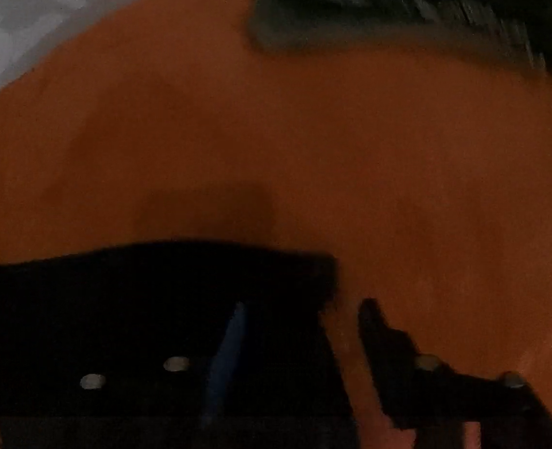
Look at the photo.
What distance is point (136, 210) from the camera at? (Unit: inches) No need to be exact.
7 inches from the camera.

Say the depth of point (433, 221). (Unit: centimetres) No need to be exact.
I'd say 13 centimetres.

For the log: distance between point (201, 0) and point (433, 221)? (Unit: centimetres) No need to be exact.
I'd say 34 centimetres.

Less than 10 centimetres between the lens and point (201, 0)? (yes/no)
No

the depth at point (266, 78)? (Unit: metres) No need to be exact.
0.19 metres from the camera.

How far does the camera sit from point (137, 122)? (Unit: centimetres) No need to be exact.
Its depth is about 22 centimetres.

